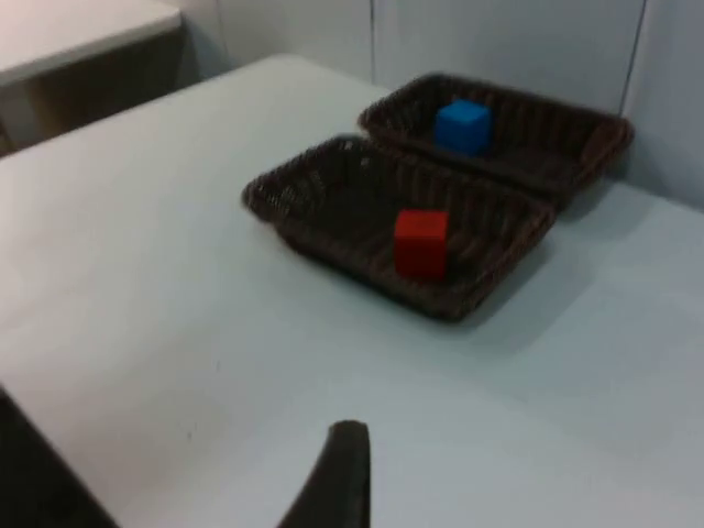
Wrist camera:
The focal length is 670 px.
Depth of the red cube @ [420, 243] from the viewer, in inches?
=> Approx. 25.0 inches.
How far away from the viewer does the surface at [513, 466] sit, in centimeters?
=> Approx. 50.7 centimeters.
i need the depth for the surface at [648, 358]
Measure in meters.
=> Approx. 0.589 meters.
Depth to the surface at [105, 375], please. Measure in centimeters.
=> Approx. 59.7 centimeters.
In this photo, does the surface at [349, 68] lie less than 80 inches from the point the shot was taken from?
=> Yes.
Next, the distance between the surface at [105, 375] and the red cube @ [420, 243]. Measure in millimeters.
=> Approx. 310 millimeters.
